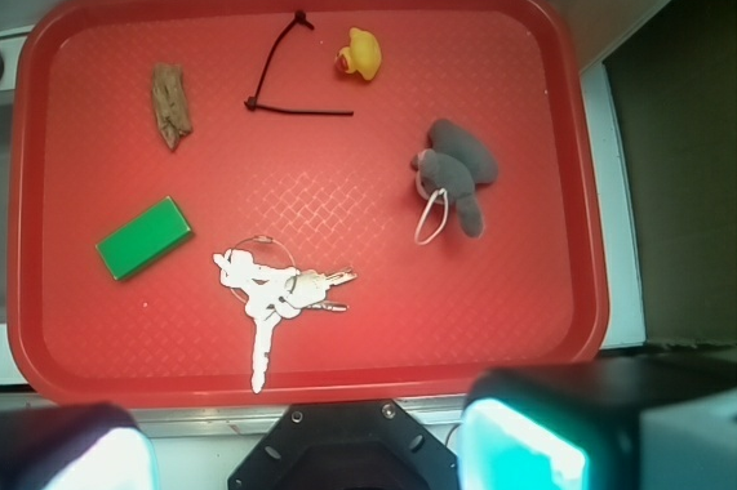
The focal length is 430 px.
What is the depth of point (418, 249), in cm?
31.9
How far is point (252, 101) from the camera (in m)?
0.325
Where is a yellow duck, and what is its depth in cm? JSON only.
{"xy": [360, 54], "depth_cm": 31.7}
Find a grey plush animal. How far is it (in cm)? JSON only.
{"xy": [453, 172], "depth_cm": 30.3}
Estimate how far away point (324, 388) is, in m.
0.295
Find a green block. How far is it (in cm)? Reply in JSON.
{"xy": [143, 237], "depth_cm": 31.3}
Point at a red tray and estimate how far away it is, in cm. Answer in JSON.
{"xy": [527, 288], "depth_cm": 31.8}
